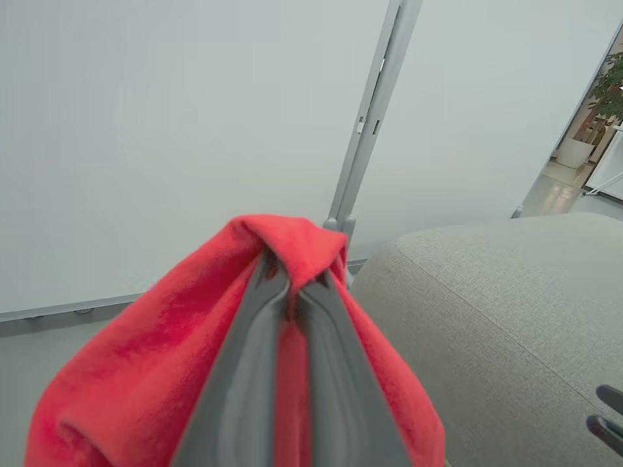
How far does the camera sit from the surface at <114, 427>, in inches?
Somewhere near 3.1 in.
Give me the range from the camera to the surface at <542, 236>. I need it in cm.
Estimated at 71.3 cm.
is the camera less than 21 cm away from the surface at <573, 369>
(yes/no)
no
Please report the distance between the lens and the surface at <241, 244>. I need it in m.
Around 0.094 m.
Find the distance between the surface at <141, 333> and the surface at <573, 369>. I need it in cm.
I get 49.1 cm.
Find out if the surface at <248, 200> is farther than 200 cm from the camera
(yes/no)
no
